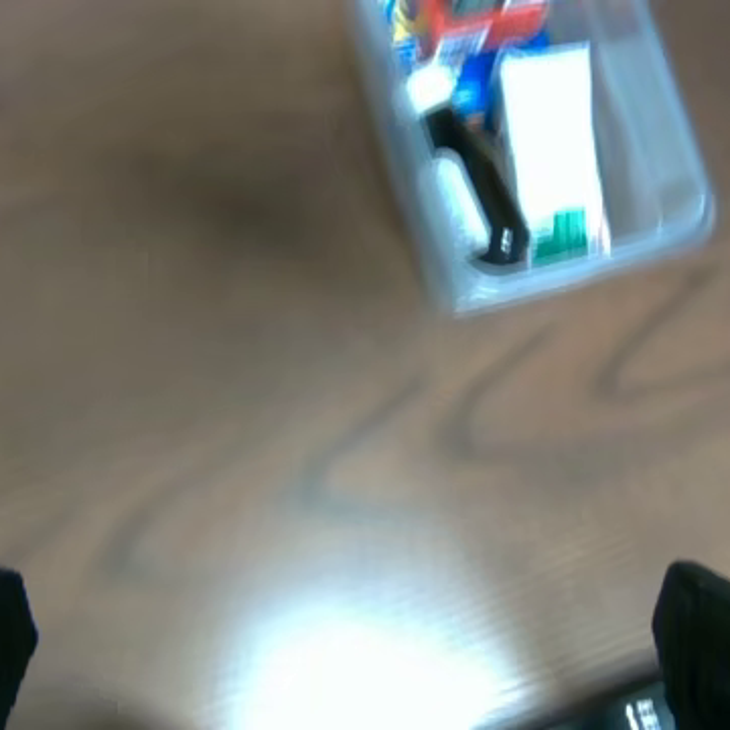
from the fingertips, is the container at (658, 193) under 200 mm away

No.

